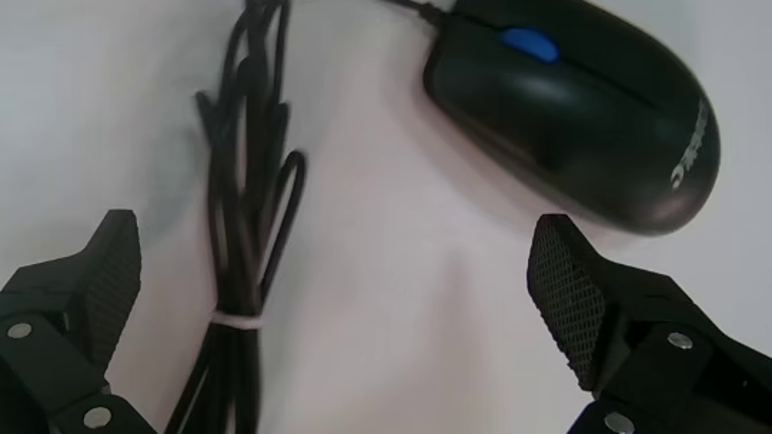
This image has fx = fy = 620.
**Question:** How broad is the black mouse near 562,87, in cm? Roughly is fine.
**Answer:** 6 centimetres

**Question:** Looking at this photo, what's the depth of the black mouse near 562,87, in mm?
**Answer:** 191 millimetres

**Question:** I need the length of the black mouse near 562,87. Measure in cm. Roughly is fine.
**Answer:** 10 centimetres

